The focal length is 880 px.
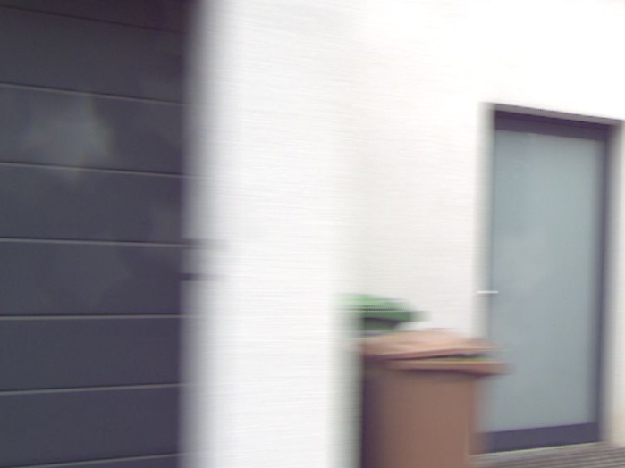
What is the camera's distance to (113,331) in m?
3.38

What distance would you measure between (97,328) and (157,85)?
2.85 feet

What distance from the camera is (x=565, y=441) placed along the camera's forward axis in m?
5.95

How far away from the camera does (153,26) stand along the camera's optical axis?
11.3 ft

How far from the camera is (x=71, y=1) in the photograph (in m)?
3.35

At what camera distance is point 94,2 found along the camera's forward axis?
342cm

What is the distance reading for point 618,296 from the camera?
5903mm

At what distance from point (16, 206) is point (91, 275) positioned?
0.32m

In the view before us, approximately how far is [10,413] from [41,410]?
0.30 ft

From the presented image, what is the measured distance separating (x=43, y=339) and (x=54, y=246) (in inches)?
12.2

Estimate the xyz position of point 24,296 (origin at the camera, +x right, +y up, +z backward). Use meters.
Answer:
(-0.95, -0.21, -3.32)

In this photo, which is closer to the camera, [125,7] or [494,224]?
[125,7]

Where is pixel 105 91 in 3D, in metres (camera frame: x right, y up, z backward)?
(-0.69, 0.47, -3.38)

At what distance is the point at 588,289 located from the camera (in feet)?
19.7

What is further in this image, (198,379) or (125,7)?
(125,7)

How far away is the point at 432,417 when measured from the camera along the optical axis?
359 centimetres

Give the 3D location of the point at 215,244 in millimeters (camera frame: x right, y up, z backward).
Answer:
(-313, -39, -3186)

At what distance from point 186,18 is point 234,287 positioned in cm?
94

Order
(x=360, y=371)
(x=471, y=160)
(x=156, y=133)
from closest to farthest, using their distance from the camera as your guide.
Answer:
(x=156, y=133)
(x=360, y=371)
(x=471, y=160)

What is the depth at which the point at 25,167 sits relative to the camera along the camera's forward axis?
130 inches

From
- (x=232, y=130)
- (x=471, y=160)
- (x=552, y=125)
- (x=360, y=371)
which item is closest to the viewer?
(x=232, y=130)

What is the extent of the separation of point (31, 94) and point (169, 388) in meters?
1.08

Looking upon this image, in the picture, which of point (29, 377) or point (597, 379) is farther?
point (597, 379)
